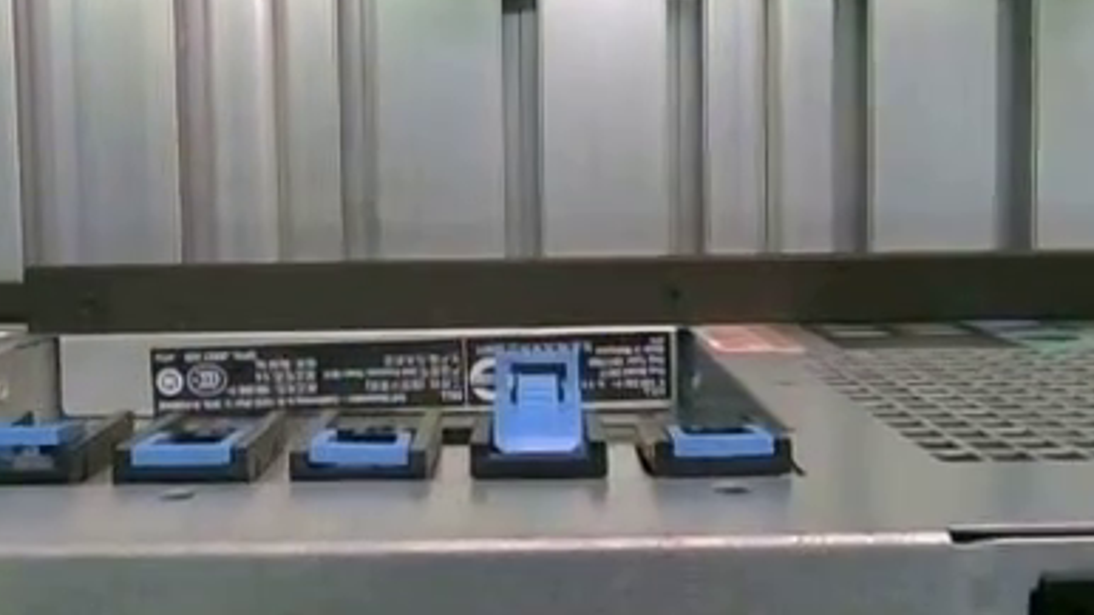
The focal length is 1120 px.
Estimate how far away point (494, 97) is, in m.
0.27
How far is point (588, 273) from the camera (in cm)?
25.6
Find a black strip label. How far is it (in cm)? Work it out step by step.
Position in the image: (304, 375)
Endpoints: (154, 377), (673, 366)
Size in pixels = sqrt((673 - 154)^2 + (377 - 366)^2) = 519 px
Actual size: about 11.9 cm
Distance from the camera = focal length * actual size / size in pixels = 1120 * 11.9 / 519 = 25.7 cm
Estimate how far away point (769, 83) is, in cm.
27.0
